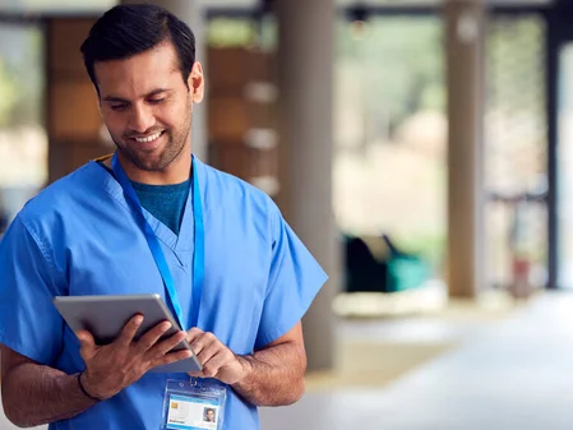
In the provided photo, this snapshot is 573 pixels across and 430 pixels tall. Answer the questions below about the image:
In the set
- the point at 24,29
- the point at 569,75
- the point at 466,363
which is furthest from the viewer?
the point at 569,75

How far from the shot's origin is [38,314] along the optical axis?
2.10m

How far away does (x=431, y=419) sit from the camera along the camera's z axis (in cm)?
810

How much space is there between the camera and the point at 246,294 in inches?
86.3

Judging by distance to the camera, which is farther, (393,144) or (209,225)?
(393,144)

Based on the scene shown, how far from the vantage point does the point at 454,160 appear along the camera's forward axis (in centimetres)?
1578

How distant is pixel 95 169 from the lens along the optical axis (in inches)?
85.7

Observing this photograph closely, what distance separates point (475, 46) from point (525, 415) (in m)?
8.03

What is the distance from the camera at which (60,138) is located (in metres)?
11.2

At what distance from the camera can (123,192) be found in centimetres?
214

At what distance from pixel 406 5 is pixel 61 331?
15.0 metres

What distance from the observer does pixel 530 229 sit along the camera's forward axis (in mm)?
16511

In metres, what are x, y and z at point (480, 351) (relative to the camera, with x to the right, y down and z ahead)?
(1.54, 1.09, 11.42)

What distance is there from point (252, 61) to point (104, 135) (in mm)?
2514

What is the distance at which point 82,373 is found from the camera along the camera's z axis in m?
2.04

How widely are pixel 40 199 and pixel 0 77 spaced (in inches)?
616

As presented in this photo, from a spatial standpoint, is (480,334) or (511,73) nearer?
(480,334)

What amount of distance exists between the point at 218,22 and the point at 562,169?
172 inches

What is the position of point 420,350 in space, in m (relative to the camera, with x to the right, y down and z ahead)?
(1.08, 1.09, 11.53)

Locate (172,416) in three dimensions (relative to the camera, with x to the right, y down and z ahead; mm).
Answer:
(-168, 299, 2126)

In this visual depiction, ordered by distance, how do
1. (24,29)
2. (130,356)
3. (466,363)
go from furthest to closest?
(24,29) → (466,363) → (130,356)

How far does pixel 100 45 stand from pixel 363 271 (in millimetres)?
12089

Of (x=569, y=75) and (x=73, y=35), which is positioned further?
(x=569, y=75)
